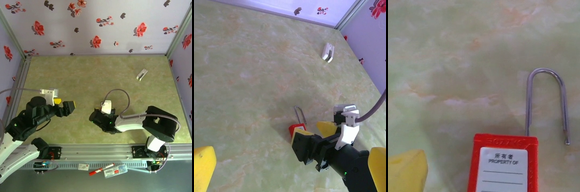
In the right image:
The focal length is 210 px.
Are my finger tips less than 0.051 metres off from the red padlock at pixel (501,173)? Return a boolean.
true
